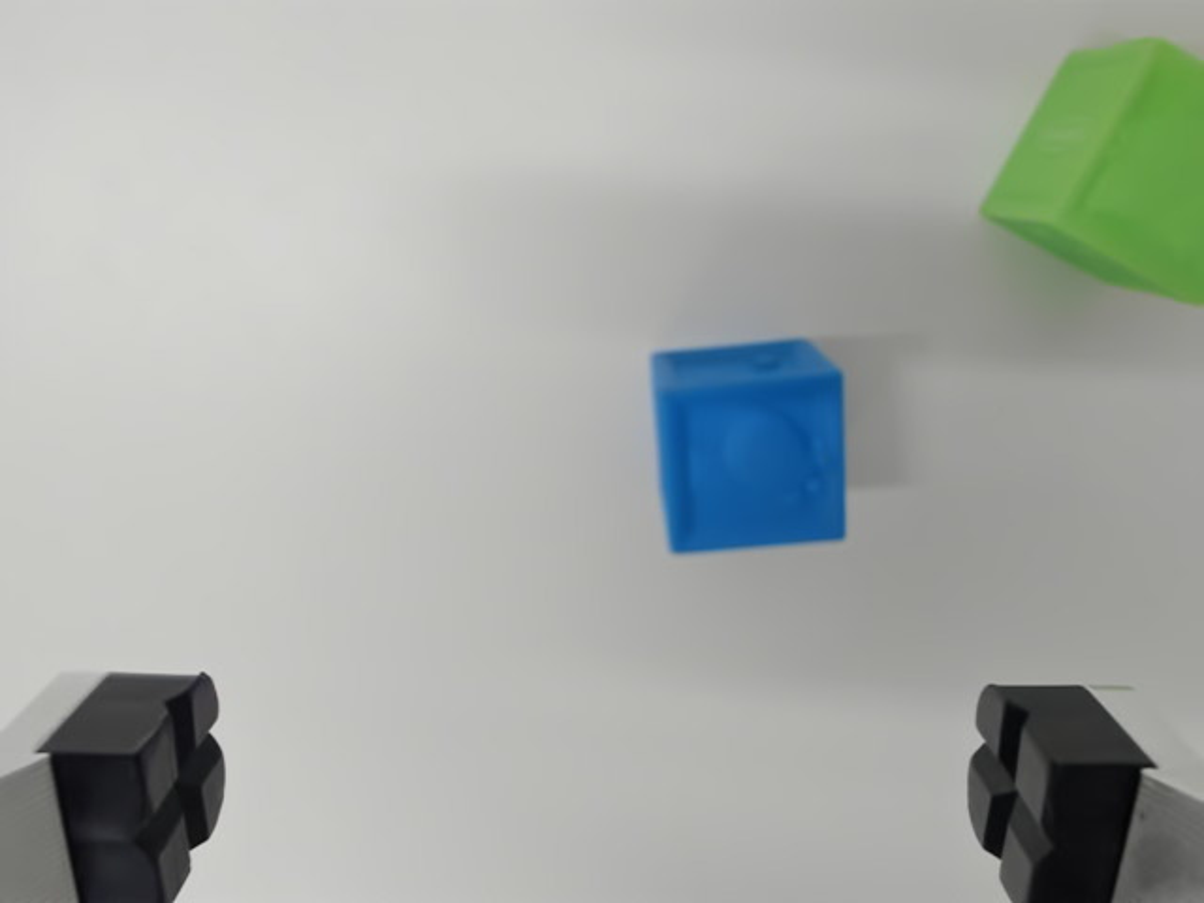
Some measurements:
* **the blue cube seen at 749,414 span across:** 54 mm.
